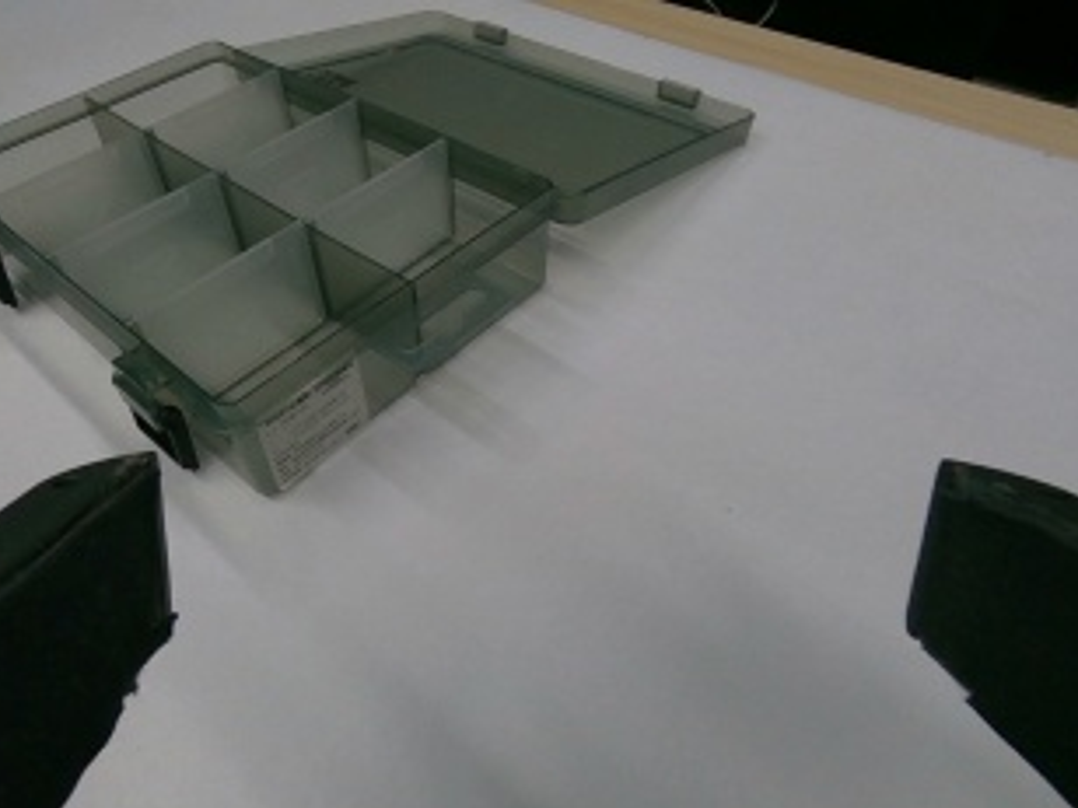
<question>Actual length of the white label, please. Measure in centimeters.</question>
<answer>3.4 cm</answer>
